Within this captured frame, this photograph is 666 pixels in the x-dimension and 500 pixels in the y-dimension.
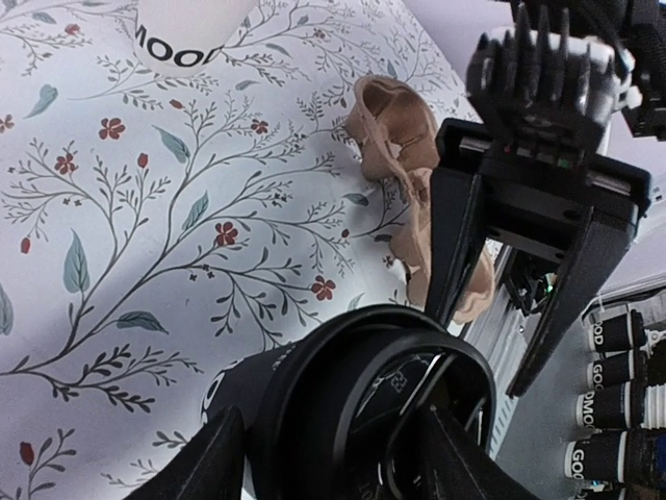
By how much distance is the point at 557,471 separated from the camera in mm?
378

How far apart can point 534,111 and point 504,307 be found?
365mm

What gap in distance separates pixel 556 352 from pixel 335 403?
20.70 inches

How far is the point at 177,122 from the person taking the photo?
0.666 ft

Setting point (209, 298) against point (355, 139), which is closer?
point (209, 298)

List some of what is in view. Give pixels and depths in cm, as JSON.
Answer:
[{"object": "white cup", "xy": [182, 31], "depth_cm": 16.9}]

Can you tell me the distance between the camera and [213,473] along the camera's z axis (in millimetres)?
66

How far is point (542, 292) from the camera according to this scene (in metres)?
0.43

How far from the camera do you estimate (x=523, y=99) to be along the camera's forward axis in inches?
2.43

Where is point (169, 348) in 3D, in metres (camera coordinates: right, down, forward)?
(-0.082, 0.053, 0.164)

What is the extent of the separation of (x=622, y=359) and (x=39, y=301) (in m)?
0.80

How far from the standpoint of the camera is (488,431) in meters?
0.10

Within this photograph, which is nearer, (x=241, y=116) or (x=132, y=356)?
(x=132, y=356)

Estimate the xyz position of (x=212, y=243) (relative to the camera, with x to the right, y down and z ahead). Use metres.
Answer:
(-0.067, -0.001, 0.196)

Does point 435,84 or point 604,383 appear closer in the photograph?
point 435,84

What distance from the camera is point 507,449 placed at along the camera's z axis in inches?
12.18

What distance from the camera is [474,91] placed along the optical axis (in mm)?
74

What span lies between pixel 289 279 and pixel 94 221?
0.398 ft
